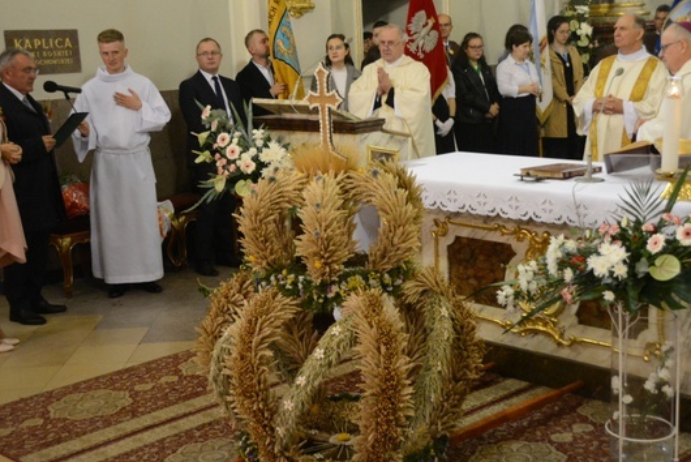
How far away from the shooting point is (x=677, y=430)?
3.90 metres

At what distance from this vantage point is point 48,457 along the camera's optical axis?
14.3 feet

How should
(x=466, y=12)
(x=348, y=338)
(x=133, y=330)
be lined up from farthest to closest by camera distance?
(x=466, y=12) > (x=133, y=330) > (x=348, y=338)

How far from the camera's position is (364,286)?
3693mm

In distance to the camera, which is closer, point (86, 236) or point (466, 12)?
point (86, 236)

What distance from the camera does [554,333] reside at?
4.76 metres

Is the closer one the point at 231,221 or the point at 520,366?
the point at 520,366

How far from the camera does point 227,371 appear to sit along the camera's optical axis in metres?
3.64

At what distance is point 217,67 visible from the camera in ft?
24.9

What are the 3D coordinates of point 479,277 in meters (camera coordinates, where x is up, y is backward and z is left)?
(-0.23, -4.99, -0.66)

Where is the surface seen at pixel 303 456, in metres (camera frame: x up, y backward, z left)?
(-0.82, -3.69, 0.16)

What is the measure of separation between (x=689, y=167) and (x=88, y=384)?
3.22 metres

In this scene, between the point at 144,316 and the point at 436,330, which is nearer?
the point at 436,330

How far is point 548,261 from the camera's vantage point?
3.73 metres

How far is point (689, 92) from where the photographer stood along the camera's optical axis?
5163 mm

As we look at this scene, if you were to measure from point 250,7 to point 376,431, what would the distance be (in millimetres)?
5736

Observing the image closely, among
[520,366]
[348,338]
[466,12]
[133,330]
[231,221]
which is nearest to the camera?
[348,338]

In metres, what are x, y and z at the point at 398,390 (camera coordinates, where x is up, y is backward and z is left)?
(-0.56, -3.52, -0.19)

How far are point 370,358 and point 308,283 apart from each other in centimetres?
40

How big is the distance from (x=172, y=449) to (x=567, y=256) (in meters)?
1.89

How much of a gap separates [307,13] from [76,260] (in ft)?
9.42

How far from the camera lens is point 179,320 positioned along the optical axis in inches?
256

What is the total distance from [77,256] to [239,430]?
13.9 feet
